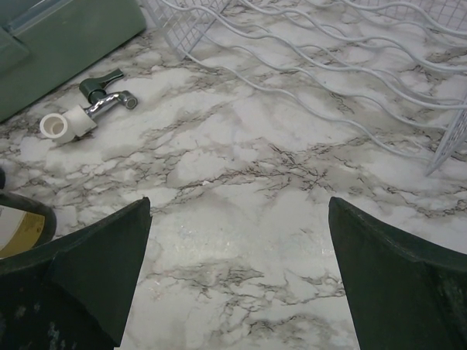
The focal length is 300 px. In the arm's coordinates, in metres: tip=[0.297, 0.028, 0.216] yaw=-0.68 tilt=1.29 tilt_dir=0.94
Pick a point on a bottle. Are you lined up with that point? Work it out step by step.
Bottle: pixel (28, 222)
Going straight down, the gripper lands at: (279, 257)
Gap right in the image ~ -0.287 m
Gap up in the image ~ 0.042 m
Image right, in the arm's axes = (cos(yaw), sin(yaw)) = (cos(-0.68), sin(-0.68)) = (0.778, -0.629)
Image up, in the arm's axes = (-sin(yaw), cos(yaw)) = (0.629, 0.778)
Move = gap right * image right + gap up * image up = -0.287 * (0.778, -0.629) + 0.042 * (0.629, 0.778) = (-0.197, 0.213) m
Goal = tip + move = (0.297, 0.028) + (-0.197, 0.213) = (0.100, 0.241) m
Distance to move = sqrt((-0.197)**2 + 0.213**2) = 0.290 m
Lined up (within 0.02 m)? 0.290 >= 0.02, so no
